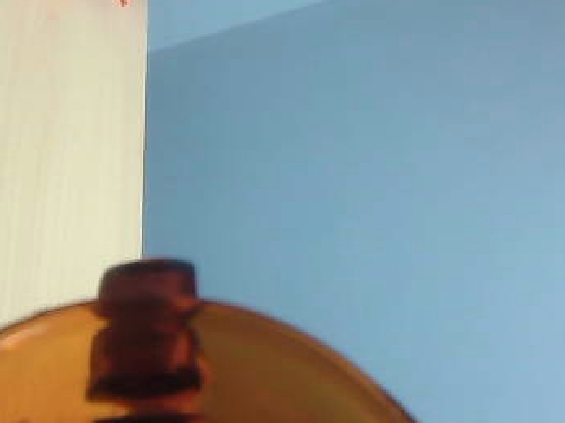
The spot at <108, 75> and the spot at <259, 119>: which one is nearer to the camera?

the spot at <108, 75>

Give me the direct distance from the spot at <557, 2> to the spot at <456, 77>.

0.37m

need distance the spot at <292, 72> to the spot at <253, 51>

0.18m

